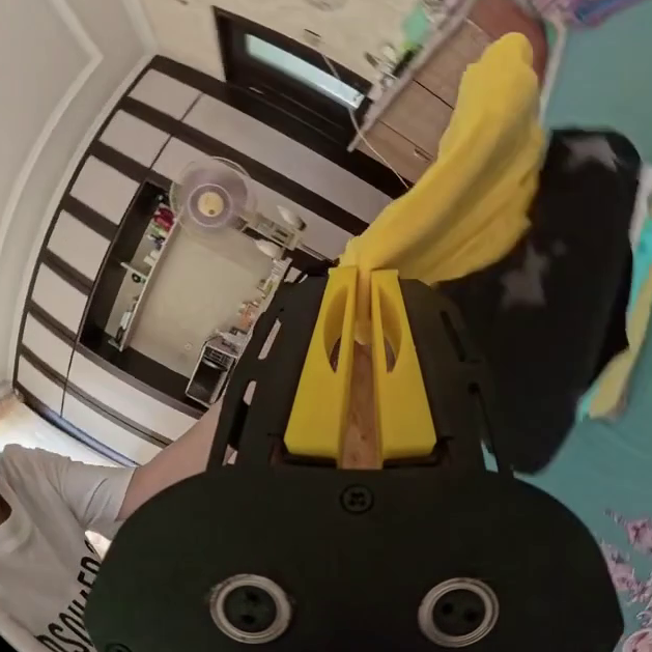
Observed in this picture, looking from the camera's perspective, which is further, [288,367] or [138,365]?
[138,365]

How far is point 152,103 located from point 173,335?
2482 millimetres

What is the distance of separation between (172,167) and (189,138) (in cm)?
32.8

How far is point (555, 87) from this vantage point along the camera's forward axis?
19.79 inches

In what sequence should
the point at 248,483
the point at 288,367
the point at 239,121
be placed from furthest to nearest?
the point at 239,121 > the point at 288,367 > the point at 248,483

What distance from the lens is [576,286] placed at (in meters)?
0.20

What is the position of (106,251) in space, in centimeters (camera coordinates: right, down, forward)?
(-216.2, -62.2, 233.8)

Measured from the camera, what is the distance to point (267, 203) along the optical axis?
2557mm

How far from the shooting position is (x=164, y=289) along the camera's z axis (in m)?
2.93

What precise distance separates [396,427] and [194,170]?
1.79m

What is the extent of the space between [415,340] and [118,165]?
3306 mm

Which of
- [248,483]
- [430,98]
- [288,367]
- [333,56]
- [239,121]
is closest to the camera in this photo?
[248,483]

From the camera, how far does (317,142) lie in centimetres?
250.6

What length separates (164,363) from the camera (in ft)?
10.24

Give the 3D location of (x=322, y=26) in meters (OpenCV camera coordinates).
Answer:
(-0.068, -1.864, 1.207)

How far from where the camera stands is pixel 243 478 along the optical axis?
5.5 cm

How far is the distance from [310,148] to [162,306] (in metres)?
2.30

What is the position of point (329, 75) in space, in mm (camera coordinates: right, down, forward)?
(-15, -1923, 1719)

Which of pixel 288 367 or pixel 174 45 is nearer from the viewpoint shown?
pixel 288 367

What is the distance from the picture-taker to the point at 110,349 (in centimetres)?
273.1

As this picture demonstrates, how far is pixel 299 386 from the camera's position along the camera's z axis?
0.252 feet

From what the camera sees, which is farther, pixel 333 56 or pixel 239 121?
pixel 239 121
